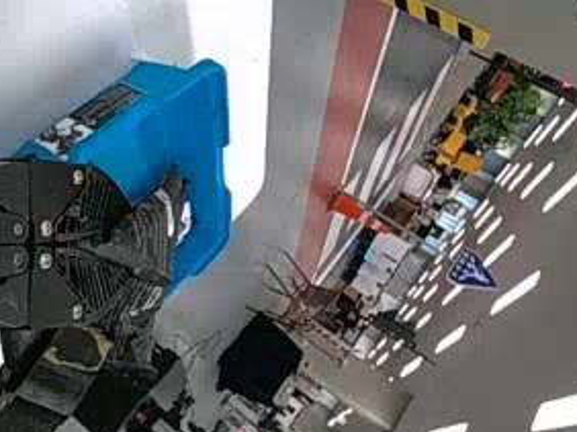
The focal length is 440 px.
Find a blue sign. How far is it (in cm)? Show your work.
Location: (473, 271)
Endpoints: (451, 269), (487, 269)
Apparent size = 487 - 451 = 36 px
True size: about 35.6 cm
Depth = focal length * true size / apparent size = 440 * 35.6 / 36 = 435.1 cm
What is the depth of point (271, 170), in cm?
316.9
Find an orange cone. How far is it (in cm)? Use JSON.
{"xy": [344, 205], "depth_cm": 500.6}
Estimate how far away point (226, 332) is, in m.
4.485
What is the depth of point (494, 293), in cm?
654.1
